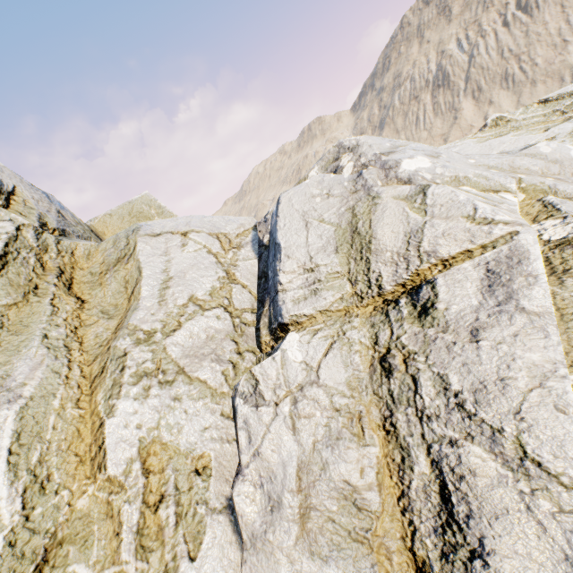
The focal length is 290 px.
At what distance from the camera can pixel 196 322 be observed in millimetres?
6000

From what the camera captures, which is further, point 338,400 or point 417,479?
point 338,400

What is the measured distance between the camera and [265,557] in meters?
3.61

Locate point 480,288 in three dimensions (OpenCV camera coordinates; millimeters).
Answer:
(2379, 27, 3516)

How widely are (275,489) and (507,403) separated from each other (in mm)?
2994

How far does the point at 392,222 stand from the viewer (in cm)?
472

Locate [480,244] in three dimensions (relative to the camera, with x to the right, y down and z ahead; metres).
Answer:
(2.51, -0.54, 3.71)

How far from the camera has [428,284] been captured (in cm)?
396

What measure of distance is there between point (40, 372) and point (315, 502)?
4649 millimetres

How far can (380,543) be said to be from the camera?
3.37m

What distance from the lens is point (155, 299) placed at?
19.6 ft

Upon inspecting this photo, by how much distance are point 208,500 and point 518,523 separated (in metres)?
3.70

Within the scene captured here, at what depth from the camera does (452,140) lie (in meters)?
47.4

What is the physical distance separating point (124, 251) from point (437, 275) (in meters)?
6.80

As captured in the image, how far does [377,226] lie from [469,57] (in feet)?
224

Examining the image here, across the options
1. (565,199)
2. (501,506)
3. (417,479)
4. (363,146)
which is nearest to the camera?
(501,506)

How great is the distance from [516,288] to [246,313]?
16.0ft

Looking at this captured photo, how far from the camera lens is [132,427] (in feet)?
14.5

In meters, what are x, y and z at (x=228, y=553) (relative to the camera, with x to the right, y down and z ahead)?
(-0.77, 3.57, 3.82)

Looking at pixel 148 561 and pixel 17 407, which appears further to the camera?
pixel 17 407

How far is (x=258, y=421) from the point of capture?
439cm

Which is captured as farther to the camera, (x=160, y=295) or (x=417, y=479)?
(x=160, y=295)

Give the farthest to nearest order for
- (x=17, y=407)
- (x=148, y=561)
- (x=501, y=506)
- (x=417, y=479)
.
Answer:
(x=17, y=407) → (x=148, y=561) → (x=417, y=479) → (x=501, y=506)
